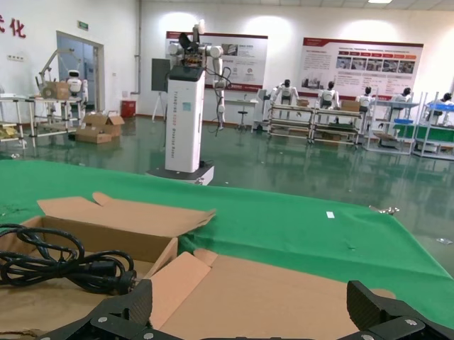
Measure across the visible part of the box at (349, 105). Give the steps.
Physical size ≈ 36.1 cm
Edge pixels: (341, 104), (359, 107)
Apparent size = √((359 − 341)² + (107 − 104)²) = 18 px
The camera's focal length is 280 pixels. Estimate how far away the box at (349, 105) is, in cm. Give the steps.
Distance from the camera = focal length × physical size ÷ apparent size = 280 × 36.1 ÷ 18 = 561.6 cm
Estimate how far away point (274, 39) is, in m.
6.070
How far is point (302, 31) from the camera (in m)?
5.963
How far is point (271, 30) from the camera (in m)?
6.022
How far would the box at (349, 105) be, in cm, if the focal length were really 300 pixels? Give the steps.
Distance from the camera = focal length × physical size ÷ apparent size = 300 × 36.1 ÷ 18 = 601.7 cm
